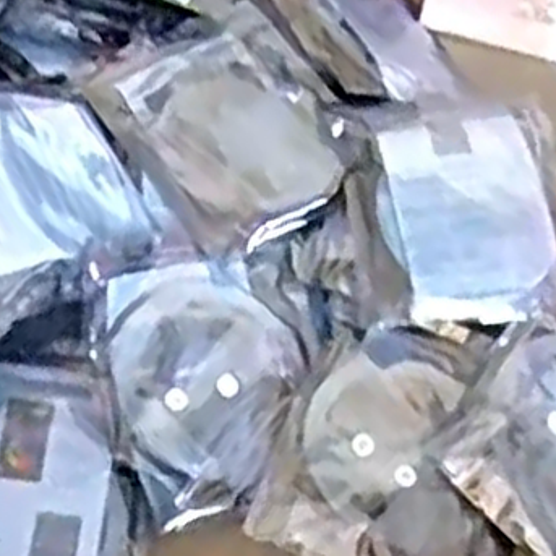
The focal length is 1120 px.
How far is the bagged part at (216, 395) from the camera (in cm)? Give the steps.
Endpoints: (180, 263), (180, 526)
Physical size: about 12.9 cm
Apparent size = 526 - 263 = 263 px
Distance = focal length * physical size / apparent size = 1120 * 12.9 / 263 = 54.9 cm
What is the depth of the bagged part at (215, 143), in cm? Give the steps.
Endpoints: (163, 46), (296, 227)
Physical size: about 12.4 cm
Apparent size = sqrt((296 - 163)^2 + (227 - 46)^2) = 225 px
Distance = focal length * physical size / apparent size = 1120 * 12.4 / 225 = 61.7 cm
